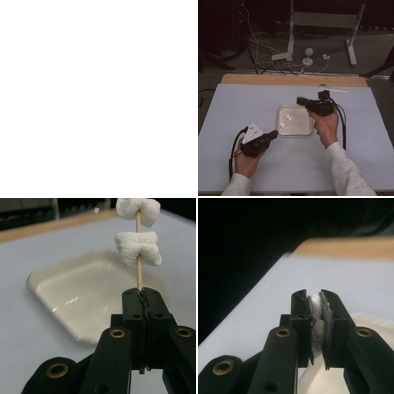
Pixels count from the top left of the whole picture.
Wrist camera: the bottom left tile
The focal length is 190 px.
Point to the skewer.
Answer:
[138, 272]

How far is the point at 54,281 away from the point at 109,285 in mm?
82

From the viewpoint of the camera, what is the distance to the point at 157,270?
31.4 cm

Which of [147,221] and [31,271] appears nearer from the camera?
[147,221]

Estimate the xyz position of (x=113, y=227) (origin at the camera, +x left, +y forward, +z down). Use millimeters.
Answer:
(-39, 447, -166)

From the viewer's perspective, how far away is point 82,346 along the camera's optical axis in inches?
8.00

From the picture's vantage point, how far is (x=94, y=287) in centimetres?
27.5

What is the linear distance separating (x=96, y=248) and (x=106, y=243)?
3.1 centimetres

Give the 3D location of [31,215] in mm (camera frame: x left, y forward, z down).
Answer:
(680, 2041, -843)

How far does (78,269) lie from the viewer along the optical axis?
31.0 cm

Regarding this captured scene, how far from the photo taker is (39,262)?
0.33 meters

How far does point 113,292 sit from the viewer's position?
268 mm

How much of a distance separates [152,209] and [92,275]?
0.18 meters

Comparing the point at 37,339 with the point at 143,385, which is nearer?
the point at 143,385

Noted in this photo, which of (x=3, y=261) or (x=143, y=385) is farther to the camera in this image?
(x=3, y=261)

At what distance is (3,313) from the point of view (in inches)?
9.41

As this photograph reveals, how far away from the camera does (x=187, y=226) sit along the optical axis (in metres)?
0.47

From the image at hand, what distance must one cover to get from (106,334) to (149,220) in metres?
0.10
